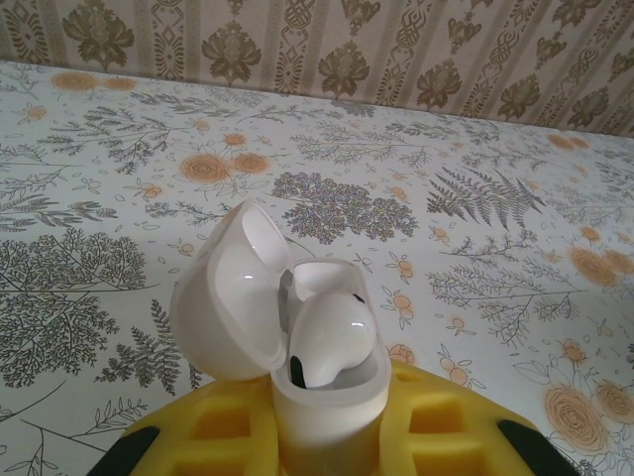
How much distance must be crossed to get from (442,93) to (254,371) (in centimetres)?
56.9

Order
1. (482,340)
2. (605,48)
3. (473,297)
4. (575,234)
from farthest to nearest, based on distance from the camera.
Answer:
(605,48) → (575,234) → (473,297) → (482,340)

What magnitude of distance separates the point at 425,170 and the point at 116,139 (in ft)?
0.993

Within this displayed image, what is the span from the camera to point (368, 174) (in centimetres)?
38.4

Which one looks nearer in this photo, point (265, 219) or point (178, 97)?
point (265, 219)

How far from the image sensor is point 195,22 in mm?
429

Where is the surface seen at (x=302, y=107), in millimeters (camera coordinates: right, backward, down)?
(-21, -451, -153)

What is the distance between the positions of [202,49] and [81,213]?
274mm

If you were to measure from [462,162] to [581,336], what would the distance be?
22.6 centimetres

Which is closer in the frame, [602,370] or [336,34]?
[602,370]

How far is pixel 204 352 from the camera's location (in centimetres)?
6.2

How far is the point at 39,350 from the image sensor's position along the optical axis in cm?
20.1

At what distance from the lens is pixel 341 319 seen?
6.5cm

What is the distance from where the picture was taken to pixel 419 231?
34.0cm

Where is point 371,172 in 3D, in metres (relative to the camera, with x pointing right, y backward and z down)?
(0.052, -0.388, -0.067)

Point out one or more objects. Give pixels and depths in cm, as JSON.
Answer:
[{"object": "white charging case", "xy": [332, 402], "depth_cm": 6.0}]

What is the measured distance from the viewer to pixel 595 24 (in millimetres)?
518

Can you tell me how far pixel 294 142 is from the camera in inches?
15.57
